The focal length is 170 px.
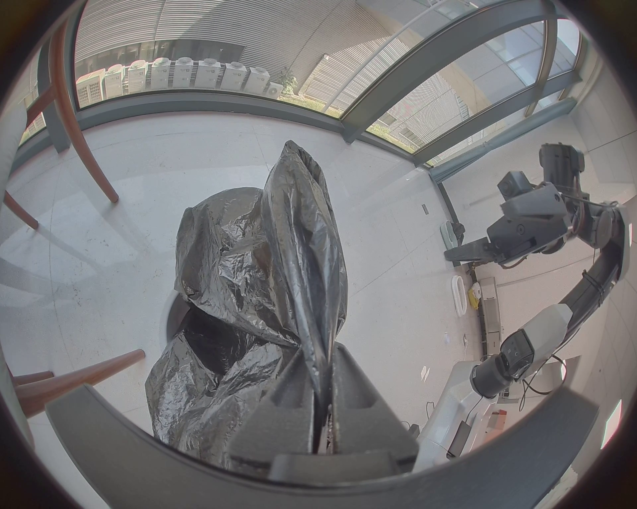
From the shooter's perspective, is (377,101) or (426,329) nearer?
(377,101)

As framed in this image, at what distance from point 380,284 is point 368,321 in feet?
0.637

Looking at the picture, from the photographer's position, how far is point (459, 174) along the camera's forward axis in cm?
174.5

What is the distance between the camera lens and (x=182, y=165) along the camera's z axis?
0.393 m

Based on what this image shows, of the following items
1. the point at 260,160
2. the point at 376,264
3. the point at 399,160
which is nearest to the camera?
the point at 260,160

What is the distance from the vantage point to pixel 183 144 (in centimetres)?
39.6

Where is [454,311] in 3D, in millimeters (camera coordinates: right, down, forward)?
(1465, 610, 1481)

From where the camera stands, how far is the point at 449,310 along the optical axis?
1375 mm

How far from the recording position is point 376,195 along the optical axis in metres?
0.962

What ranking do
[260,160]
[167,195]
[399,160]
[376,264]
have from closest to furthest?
1. [167,195]
2. [260,160]
3. [376,264]
4. [399,160]

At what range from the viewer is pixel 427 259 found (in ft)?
3.960

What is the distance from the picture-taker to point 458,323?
4.953 feet

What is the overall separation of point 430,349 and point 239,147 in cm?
161.0

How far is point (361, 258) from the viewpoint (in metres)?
0.751

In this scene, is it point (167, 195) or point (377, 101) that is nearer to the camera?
point (167, 195)

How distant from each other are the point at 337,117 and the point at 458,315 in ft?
7.325

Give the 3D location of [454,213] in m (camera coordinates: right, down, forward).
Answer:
(1.886, -0.574, 1.952)

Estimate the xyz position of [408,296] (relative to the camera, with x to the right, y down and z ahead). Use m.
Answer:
(0.534, 0.249, 0.922)

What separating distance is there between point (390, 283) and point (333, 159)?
707 millimetres

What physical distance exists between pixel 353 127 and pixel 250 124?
1.997ft

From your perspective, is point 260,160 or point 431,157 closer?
point 260,160

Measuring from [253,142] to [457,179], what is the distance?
252.3 cm

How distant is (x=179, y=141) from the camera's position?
0.390 m
